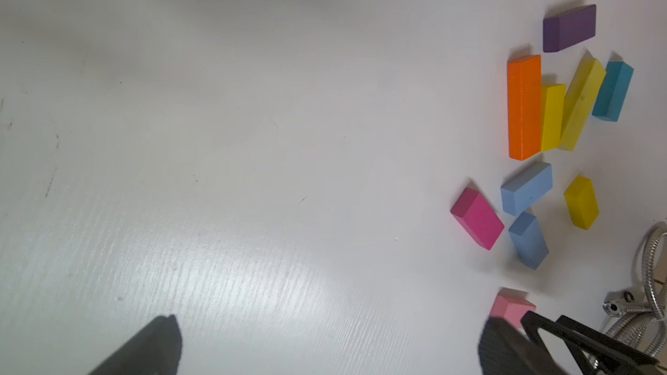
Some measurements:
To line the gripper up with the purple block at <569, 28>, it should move 8.9 inches to the right and 2.2 inches up.
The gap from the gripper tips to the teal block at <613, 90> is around 16.8 inches.
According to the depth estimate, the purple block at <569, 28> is 11.6 inches from the camera.
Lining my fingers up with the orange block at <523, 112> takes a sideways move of 7.0 inches to the right.
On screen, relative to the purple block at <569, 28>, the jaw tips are lower.
